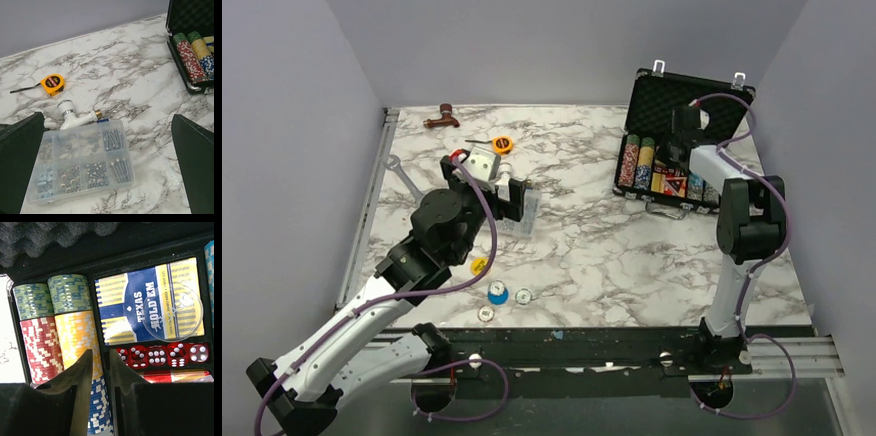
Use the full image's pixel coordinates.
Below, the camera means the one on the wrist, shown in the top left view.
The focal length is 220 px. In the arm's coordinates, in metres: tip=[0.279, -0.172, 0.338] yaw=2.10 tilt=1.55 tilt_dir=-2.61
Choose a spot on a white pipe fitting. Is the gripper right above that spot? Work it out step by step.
White pipe fitting: pixel (73, 115)
Going straight down, the gripper lands at: (116, 209)
Offset right in the image ≈ -0.101 m
Offset up in the image ≈ 0.191 m
Image right, in the arm's axes = (cos(yaw), sin(yaw)) = (cos(2.10), sin(2.10)) = (-0.505, 0.863)
Image up, in the arm's axes = (-sin(yaw), cos(yaw)) = (-0.863, -0.505)
Move = offset right × image right + offset up × image up = -0.101 × (-0.505, 0.863) + 0.191 × (-0.863, -0.505) = (-0.114, -0.184) m
Goal = tip + move = (0.279, -0.172) + (-0.114, -0.184) = (0.165, -0.356) m
Length of the move = √((-0.114)² + (-0.184)²) = 0.216 m
Lined up (within 0.02 m)? 0.216 ≥ 0.02, so no
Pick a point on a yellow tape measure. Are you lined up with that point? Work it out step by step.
Yellow tape measure: pixel (53, 84)
Going straight down, the gripper lands at: (116, 209)
Offset right in the image ≈ -0.167 m
Offset up in the image ≈ 0.291 m
Image right, in the arm's axes = (cos(yaw), sin(yaw)) = (cos(2.10), sin(2.10)) = (-0.505, 0.863)
Image up, in the arm's axes = (-sin(yaw), cos(yaw)) = (-0.863, -0.505)
Move = offset right × image right + offset up × image up = -0.167 × (-0.505, 0.863) + 0.291 × (-0.863, -0.505) = (-0.167, -0.291) m
Goal = tip + move = (0.279, -0.172) + (-0.167, -0.291) = (0.112, -0.463) m
Length of the move = √((-0.167)² + (-0.291)²) = 0.336 m
Lined up (within 0.02 m)? 0.336 ≥ 0.02, so no
